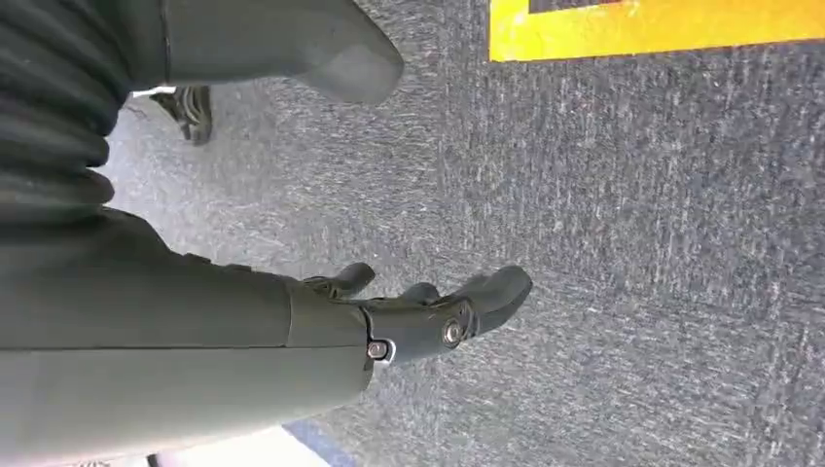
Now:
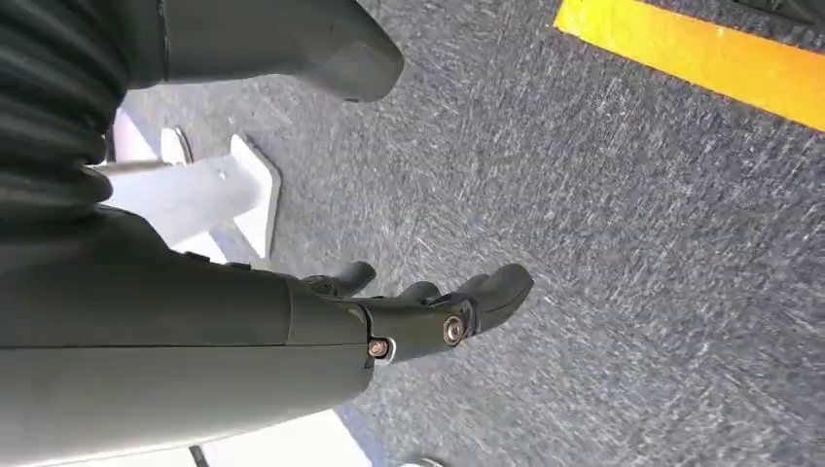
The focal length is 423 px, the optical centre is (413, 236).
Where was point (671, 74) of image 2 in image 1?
[611, 54]
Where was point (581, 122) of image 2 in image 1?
[549, 128]
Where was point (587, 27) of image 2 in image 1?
[519, 49]
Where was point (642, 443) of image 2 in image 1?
[767, 426]
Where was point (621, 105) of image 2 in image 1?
[579, 99]
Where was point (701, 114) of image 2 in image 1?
[655, 75]
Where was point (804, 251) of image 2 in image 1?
[818, 152]
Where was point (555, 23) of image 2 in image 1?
[491, 58]
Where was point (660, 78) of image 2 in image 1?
[602, 62]
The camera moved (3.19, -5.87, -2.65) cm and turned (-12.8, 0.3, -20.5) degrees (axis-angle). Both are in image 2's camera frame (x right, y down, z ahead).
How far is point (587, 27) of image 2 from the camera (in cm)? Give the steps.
Same point in image 1: (519, 49)
Lens distortion: small
Without the rotation = (519, 49) rotated by (12.8, -0.3, 20.5) degrees = (614, -18)
Parallax in y = -18 - 27 = -45 px
Pixels from centre = -18 - 236 = -254 px
Depth = (focal length * move down - pixels from centre * move ahead) / parallax = (423 * (-5.87) - (-254) * (-2.65)) / (-45) = (-2483.01 - 673.1) / (-45) = -3156.11 / (-45) = 70.1 cm
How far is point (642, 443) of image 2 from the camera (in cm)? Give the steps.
Same point in image 1: (767, 426)
Lens distortion: small
Without the rotation = (767, 426) rotated by (12.8, -0.3, 20.5) degrees = (665, 420)
Parallax in x = 665 - 642 = 23 px
Pixels from centre = 665 - 413 = 252 px
Depth = (focal length * move right - pixels from centre * move ahead) / parallax = (423 * 3.19 - 252 * (-2.65)) / 23 = (1349.37 - (-667.8)) / 23 = 2017.17 / 23 = 87.7 cm
